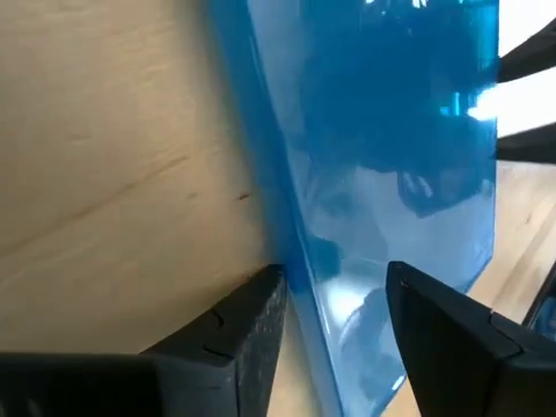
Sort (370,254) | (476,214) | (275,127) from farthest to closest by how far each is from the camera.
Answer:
(476,214), (370,254), (275,127)

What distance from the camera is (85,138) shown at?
0.06 meters

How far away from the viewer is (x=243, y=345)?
0.206 feet

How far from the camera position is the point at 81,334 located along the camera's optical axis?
7.2cm

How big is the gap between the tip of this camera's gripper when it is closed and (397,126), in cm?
6.0

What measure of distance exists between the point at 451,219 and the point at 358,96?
89 millimetres

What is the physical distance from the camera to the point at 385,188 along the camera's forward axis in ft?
0.43

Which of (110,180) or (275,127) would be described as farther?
(275,127)

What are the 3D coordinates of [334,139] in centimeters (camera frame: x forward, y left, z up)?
(10.9, -1.6, 2.0)

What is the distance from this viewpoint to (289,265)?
10.5 cm

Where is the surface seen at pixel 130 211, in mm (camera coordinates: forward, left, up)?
(71, 28, -1)

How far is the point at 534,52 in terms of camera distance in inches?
6.94

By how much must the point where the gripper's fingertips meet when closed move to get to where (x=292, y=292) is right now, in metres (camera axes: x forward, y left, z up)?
(0.001, 0.009, -0.005)

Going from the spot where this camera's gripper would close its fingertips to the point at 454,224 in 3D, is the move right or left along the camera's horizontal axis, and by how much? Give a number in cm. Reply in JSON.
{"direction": "right", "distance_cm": 7.0}

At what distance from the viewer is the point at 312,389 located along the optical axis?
0.426ft

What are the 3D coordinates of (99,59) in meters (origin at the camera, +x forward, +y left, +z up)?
(0.063, 0.030, 0.025)

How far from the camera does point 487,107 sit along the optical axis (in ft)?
0.57

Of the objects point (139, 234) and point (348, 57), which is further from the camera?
point (348, 57)

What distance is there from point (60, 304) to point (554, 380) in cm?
7.6

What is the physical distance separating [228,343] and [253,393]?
0.065 feet

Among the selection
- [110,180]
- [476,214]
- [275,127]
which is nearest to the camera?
[110,180]

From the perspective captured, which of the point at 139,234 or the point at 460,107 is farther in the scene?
the point at 460,107

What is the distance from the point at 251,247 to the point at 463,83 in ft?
0.40

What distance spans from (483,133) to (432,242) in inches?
2.42

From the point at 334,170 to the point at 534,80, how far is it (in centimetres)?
17.7

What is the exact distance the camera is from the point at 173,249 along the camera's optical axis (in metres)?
0.08

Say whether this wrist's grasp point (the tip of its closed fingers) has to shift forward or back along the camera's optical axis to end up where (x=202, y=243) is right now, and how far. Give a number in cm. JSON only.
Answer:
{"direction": "back", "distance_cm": 2.4}
